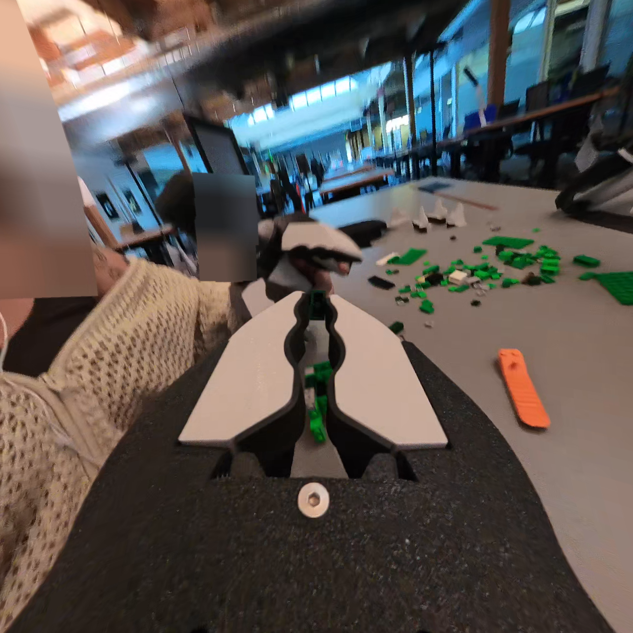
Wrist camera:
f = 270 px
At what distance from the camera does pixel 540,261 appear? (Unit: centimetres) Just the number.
35.6
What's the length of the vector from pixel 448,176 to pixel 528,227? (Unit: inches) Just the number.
192.0
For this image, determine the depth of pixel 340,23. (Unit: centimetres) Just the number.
380.4
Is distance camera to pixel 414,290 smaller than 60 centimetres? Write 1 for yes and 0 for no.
1
